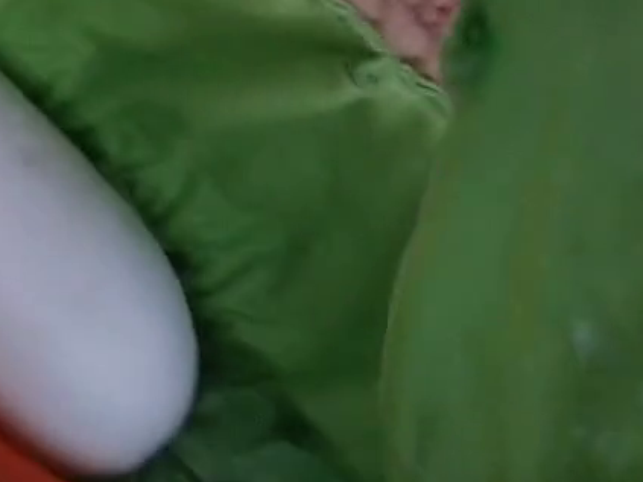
Depth-wise, of the surface at (x=611, y=415) and the surface at (x=157, y=362), the nearer is the surface at (x=611, y=415).
Along the camera's viewing axis, the surface at (x=29, y=300) is 26.1 cm out.
From the lens, the surface at (x=274, y=178) is about 30.3 cm away.
The range from the camera to the surface at (x=78, y=87) is 31.0 cm.
The distance separating the surface at (x=274, y=178) and the surface at (x=29, y=300) is roughly 6.7 cm.
A string stretched from the surface at (x=371, y=155) to the surface at (x=157, y=362) would measure 6.2 cm.
The camera depth at the surface at (x=336, y=58) is 27.2 cm.
